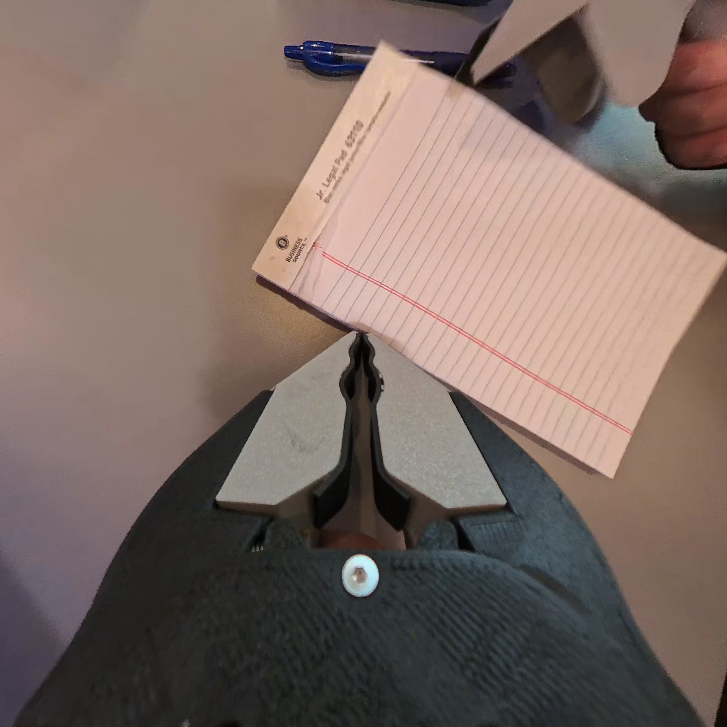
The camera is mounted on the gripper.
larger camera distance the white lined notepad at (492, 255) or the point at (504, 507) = white lined notepad at (492, 255)
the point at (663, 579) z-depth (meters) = 0.146
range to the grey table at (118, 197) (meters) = 0.158
